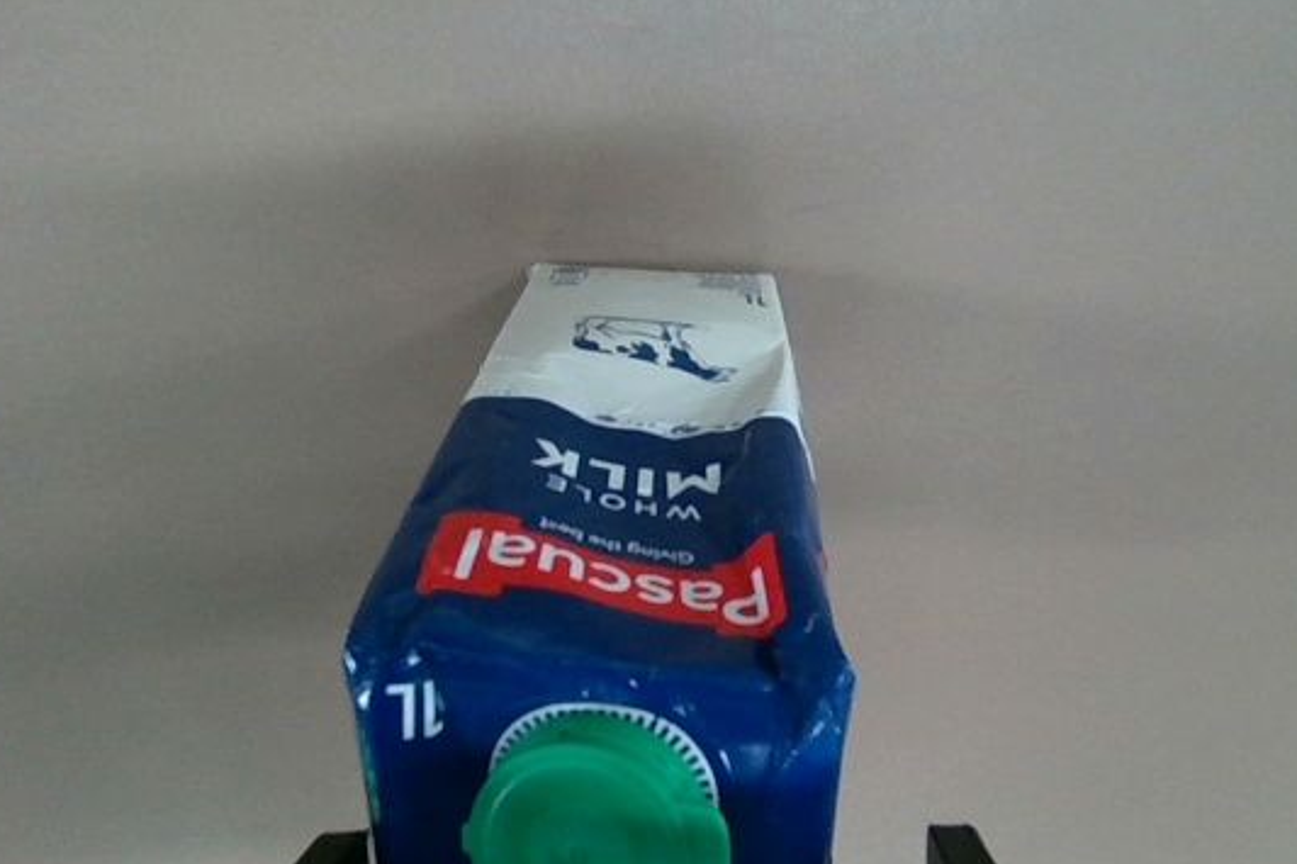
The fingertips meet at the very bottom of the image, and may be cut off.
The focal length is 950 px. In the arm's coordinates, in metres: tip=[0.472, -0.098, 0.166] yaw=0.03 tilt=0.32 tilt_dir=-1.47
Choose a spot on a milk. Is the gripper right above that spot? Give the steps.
Milk: at (624, 568)
Going straight down, the gripper lands at: (648, 843)
Error right in the image ~ -0.002 m
Error up in the image ~ 0.051 m
Image right, in the arm's axes = (cos(yaw), sin(yaw)) = (cos(0.03), sin(0.03)) = (1.000, 0.030)
Image up, in the arm's axes = (-sin(yaw), cos(yaw)) = (-0.030, 1.000)
Move = error right * image right + error up * image up = -0.002 * (1.000, 0.030) + 0.051 * (-0.030, 1.000) = (-0.004, 0.051) m
Goal = tip + move = (0.472, -0.098) + (-0.004, 0.051) = (0.468, -0.047) m
Distance to move = sqrt((-0.004)**2 + 0.051**2) = 0.051 m
Lined up (within 0.02 m)? 0.051 >= 0.02, so no
